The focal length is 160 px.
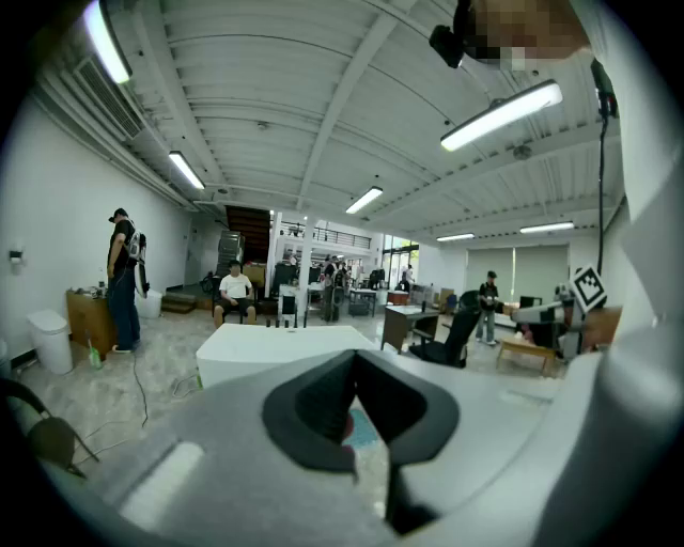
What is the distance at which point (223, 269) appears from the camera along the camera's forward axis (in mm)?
3330

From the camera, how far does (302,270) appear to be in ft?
12.796

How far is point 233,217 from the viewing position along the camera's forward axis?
12.341 feet

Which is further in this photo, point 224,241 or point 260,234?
point 260,234

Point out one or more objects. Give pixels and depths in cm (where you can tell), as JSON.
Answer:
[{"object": "tub", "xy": [280, 348], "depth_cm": 119.2}, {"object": "mat", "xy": [364, 427]}]

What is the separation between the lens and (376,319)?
425.0cm

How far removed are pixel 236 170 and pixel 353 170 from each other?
2068mm

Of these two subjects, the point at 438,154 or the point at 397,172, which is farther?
the point at 397,172

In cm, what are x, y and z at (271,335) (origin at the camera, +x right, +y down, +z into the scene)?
(-73.2, 60.7, 139.3)

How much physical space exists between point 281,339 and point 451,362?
5.332 feet

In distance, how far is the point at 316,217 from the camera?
400.7cm

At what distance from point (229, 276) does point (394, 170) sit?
325.6 cm

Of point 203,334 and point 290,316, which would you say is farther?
point 290,316

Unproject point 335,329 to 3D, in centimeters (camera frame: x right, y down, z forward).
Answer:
(-15.9, 66.1, 179.7)

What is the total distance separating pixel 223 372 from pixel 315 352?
70.6 cm

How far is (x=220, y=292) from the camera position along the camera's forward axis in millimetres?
2317

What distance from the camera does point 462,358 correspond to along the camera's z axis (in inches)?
50.74

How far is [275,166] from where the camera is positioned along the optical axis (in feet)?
7.288
